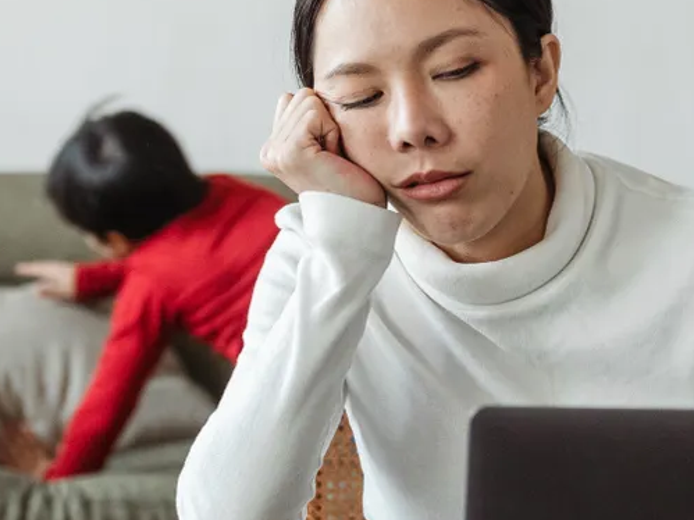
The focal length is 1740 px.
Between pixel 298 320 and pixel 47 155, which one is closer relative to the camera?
pixel 298 320

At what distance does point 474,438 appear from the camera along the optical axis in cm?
87

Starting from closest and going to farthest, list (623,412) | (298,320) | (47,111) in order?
(623,412), (298,320), (47,111)

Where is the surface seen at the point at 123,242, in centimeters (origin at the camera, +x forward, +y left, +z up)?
(294, 38, 3)

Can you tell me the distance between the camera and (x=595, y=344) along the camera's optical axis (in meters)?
1.41

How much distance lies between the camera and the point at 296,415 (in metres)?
1.30

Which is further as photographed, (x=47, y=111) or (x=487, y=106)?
(x=47, y=111)

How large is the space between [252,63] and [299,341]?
87.3 inches

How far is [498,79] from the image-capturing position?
1365mm

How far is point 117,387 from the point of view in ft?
8.99

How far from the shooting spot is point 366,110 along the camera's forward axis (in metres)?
1.37

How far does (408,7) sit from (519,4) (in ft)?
0.38

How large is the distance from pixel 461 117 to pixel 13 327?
1820mm

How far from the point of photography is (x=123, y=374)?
108 inches

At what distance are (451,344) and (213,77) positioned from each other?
2.11 meters

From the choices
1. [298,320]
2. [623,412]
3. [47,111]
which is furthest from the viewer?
[47,111]

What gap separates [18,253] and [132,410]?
601 millimetres

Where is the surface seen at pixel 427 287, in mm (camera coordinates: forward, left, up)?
(1427, -66, -22)

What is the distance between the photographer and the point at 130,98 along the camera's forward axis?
3491 mm

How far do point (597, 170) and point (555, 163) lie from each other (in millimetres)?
37

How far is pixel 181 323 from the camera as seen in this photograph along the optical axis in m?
2.83

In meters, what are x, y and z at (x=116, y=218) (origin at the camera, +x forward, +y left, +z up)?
(2.86, 0.38, 0.07)
